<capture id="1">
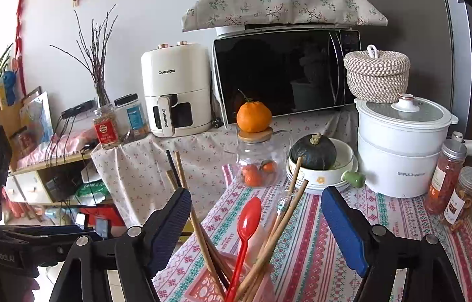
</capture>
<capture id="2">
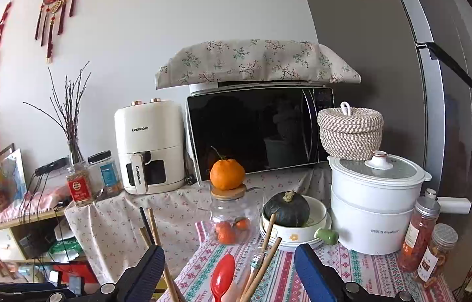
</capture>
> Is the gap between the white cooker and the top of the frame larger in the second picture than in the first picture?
Yes.
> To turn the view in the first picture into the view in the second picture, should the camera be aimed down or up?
Up.
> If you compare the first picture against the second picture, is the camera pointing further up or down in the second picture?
Up.
